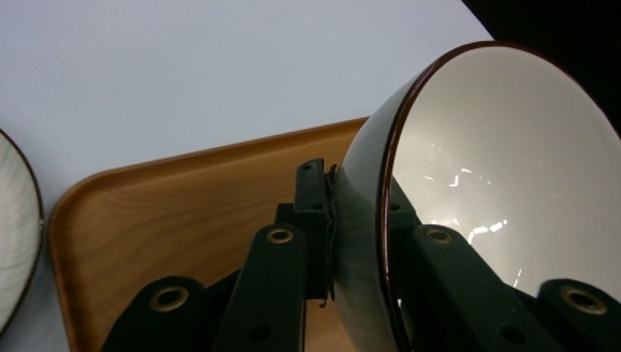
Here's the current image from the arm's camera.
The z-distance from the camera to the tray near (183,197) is 20.5cm.
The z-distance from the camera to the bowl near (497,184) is 17.0cm.
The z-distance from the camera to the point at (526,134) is 15.5cm.
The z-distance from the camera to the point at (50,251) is 16.1cm.
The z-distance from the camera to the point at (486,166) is 16.9cm.
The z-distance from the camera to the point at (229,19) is 30.7cm.
